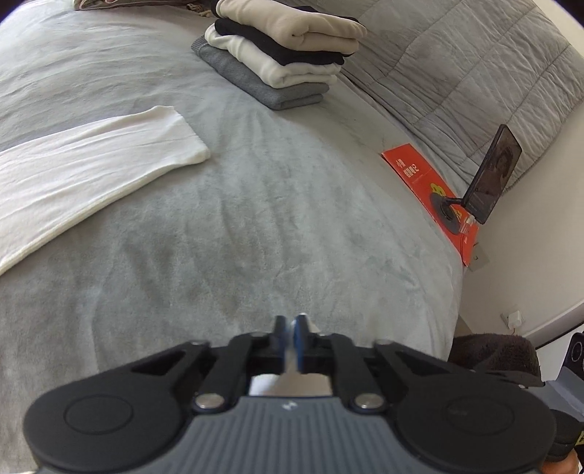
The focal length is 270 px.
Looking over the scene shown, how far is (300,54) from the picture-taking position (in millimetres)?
291

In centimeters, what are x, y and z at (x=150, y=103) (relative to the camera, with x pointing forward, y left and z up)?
(22.8, 14.8, 16.3)

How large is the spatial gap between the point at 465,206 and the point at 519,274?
0.664 metres

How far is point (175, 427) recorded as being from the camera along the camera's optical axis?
4.7 cm

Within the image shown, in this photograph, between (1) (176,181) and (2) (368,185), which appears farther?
(2) (368,185)

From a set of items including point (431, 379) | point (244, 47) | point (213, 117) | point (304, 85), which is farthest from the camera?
point (304, 85)

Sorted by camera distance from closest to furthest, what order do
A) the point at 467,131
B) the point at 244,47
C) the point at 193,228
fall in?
the point at 193,228, the point at 244,47, the point at 467,131

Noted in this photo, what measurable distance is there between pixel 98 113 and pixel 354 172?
0.989 ft

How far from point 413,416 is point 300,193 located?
223mm

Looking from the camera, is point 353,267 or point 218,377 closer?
point 218,377

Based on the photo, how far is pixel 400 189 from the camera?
1.194 ft

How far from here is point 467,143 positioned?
1.615 ft

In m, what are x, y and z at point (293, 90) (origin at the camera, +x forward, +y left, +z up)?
(0.338, -0.005, 0.238)

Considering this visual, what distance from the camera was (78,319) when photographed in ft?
0.363

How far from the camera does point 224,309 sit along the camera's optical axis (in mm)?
157

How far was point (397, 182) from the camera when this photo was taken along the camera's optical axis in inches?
14.69

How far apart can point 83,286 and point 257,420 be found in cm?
13.0

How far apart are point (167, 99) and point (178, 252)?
0.667ft

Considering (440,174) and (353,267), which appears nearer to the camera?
(353,267)

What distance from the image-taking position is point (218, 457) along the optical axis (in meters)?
0.040

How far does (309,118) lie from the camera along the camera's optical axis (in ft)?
1.190

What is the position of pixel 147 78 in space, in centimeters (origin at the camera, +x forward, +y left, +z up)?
(24.9, 17.5, 22.1)

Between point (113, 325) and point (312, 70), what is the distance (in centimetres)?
40.4
